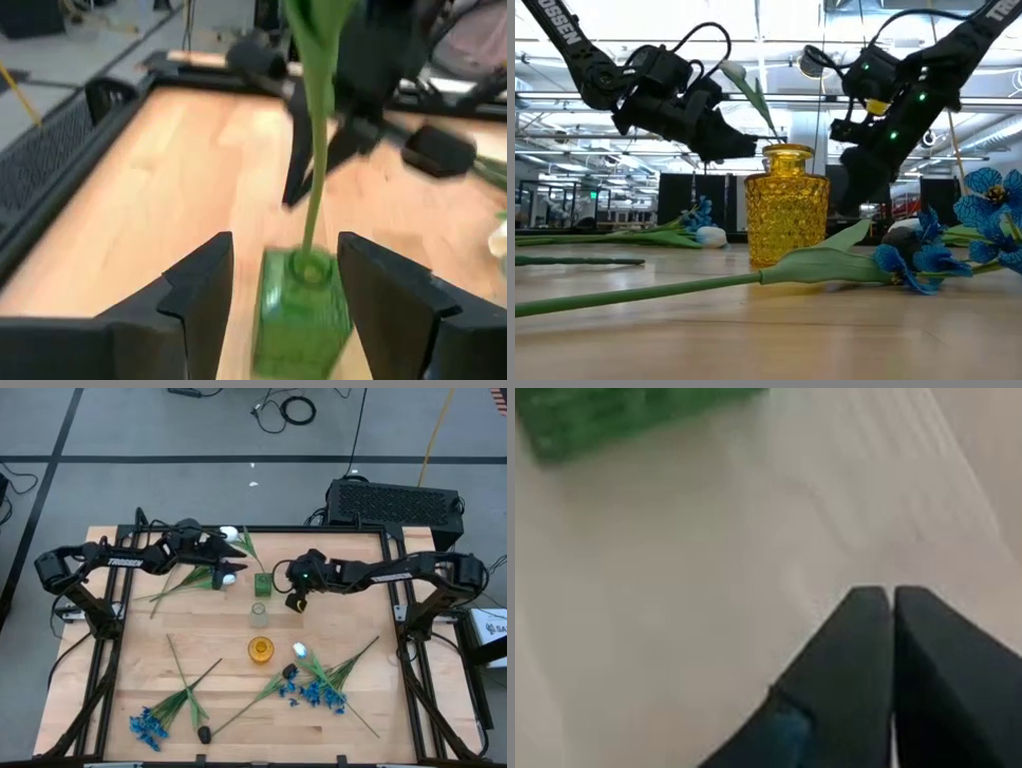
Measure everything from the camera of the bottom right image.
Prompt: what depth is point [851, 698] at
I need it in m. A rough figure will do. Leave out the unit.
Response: 0.07

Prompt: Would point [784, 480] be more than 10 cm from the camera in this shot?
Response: Yes

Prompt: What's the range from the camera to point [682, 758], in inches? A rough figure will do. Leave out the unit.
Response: 6

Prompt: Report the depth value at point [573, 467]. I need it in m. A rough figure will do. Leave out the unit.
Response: 0.16

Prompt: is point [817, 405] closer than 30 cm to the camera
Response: Yes

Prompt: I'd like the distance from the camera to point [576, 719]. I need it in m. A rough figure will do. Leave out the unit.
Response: 0.16

